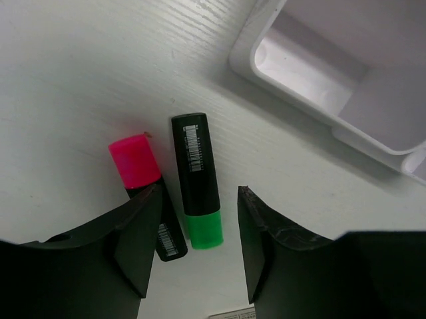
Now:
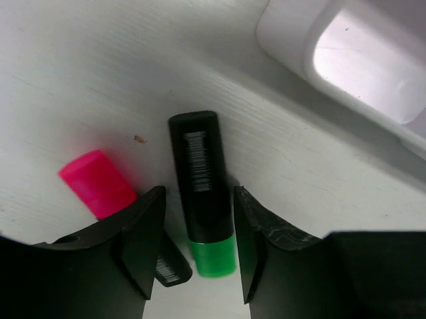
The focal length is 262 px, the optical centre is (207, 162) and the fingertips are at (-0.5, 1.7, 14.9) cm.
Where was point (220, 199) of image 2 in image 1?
[209, 178]
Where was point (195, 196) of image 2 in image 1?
[190, 176]
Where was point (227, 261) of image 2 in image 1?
[216, 233]
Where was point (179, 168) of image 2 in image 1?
[178, 154]
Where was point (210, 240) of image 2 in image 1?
[201, 212]
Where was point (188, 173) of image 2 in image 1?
[186, 157]
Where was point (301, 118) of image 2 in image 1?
[262, 118]
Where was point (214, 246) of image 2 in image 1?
[205, 219]
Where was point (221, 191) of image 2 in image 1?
[210, 172]
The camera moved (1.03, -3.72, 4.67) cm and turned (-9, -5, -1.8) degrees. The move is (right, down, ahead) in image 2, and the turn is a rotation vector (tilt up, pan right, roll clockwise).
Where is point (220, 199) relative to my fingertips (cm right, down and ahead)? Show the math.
Same point in image 1: (209, 178)
Lens distortion: small
Without the rotation = (209, 178) rotated by (9, 5, 1.8) degrees = (232, 137)
Parallax in y = 137 - 199 = -62 px
Pixels from centre = 137 - 162 = -25 px
Depth = (focal length * move down - pixels from centre * move ahead) / parallax = (262 * (-3.72) - (-25) * 4.67) / (-62) = (-974.64 - (-116.75)) / (-62) = -857.89 / (-62) = 13.8 cm
Right of the camera = (x - centre x) * depth / focal length = (220 - 207) * 13.8 / 262 = 0.7 cm
Down from the camera = (y - centre y) * depth / focal length = (199 - 162) * 13.8 / 262 = 1.9 cm
From the fingertips = (right, down, depth) - fingertips = (0.7, 1.9, 13.8) - (-0.5, 1.7, 14.9) = (1.2, 0.2, -1.1) cm
Would closing now pinch that exact spot? yes
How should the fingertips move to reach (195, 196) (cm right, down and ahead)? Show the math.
Same point in image 1: (190, 176)
Lens distortion: small
Without the rotation = (190, 176) rotated by (9, 5, 1.8) degrees = (213, 135)
Parallax in y = 135 - 196 = -61 px
Pixels from centre = 135 - 162 = -27 px
Depth = (focal length * move down - pixels from centre * move ahead) / parallax = (262 * (-3.72) - (-27) * 4.67) / (-61) = (-974.64 - (-126.09)) / (-61) = -848.55 / (-61) = 13.9 cm
Right of the camera = (x - centre x) * depth / focal length = (195 - 207) * 13.9 / 262 = -0.6 cm
Down from the camera = (y - centre y) * depth / focal length = (196 - 162) * 13.9 / 262 = 1.8 cm
From the fingertips = (right, down, depth) - fingertips = (-0.6, 1.8, 13.9) - (-0.5, 1.7, 14.9) = (-0.1, 0.1, -1.0) cm
Would closing now pinch that exact spot? yes
